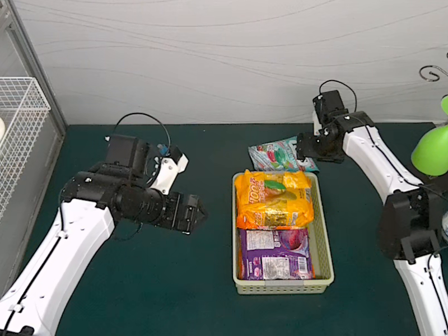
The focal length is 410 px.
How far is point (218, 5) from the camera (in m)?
0.967
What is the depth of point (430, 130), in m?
0.889
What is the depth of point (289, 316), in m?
0.889
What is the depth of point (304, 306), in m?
0.893
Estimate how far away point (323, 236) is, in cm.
91.5
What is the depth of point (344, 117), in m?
0.841
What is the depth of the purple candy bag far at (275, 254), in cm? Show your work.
Edges: (275, 228), (275, 279)
Physical size ≈ 11.7 cm
Size in pixels = 279 - 228 = 51 px
Depth = focal length * physical size / size in pixels = 410 * 11.7 / 51 = 94.1 cm
